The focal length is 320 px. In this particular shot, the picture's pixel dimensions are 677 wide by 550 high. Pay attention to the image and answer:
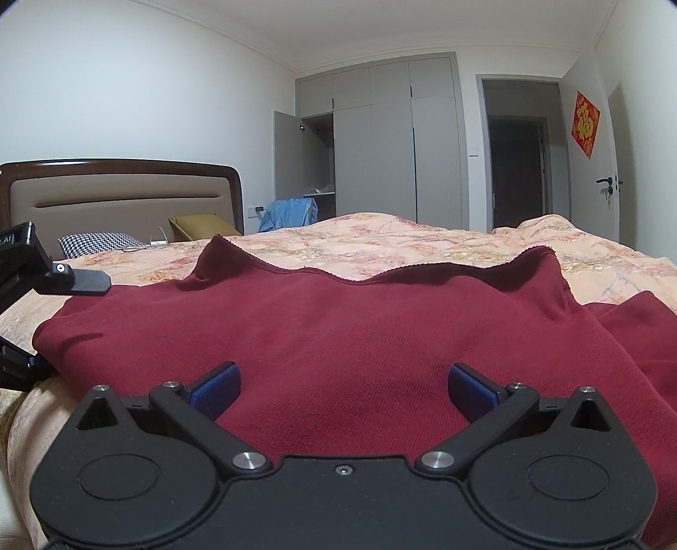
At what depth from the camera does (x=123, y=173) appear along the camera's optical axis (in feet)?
4.946

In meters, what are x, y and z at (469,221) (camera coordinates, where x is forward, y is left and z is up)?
(2.748, -1.194, 0.499)

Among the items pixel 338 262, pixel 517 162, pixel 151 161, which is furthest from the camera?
pixel 517 162

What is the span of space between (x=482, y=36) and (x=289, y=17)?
72.94 inches

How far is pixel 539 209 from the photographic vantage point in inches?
147.73

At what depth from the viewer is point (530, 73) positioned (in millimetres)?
2189

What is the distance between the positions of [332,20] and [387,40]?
64.3cm

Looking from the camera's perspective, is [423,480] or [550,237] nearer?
[423,480]

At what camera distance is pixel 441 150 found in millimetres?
2733

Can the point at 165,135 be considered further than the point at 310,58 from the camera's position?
No

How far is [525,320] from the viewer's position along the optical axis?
7.40 inches

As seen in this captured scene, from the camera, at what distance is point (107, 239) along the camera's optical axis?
3.810 ft

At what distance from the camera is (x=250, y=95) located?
2.656 m

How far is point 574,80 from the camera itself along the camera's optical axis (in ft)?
5.764

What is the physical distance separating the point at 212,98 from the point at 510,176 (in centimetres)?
379.1

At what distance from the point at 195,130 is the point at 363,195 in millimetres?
1699

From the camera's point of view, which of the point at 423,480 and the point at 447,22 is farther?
the point at 447,22

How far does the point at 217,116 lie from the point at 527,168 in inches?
153.33

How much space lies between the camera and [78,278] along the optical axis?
0.147 metres

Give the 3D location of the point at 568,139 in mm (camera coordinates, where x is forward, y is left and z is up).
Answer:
(2175, -2063, 1259)

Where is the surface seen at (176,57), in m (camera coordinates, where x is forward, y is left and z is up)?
(1.836, 1.261, 1.702)

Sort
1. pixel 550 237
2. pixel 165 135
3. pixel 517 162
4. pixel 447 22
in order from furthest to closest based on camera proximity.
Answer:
1. pixel 517 162
2. pixel 447 22
3. pixel 165 135
4. pixel 550 237

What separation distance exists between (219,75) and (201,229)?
1551 mm
